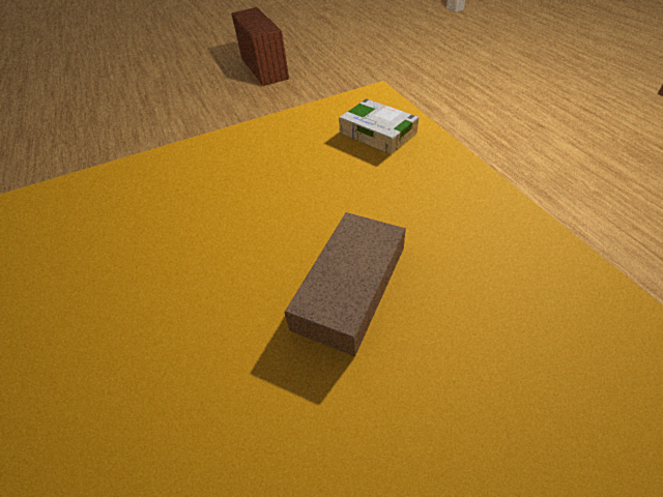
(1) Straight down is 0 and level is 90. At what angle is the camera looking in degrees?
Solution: 41 deg
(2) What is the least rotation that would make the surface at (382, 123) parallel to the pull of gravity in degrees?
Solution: 90 deg
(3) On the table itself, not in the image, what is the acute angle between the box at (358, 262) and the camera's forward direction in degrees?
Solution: 29 deg
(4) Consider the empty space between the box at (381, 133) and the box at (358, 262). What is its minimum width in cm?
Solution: 11.0 cm
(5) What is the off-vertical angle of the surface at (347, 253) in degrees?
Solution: 90 deg
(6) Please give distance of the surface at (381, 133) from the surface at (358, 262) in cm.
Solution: 16.2 cm
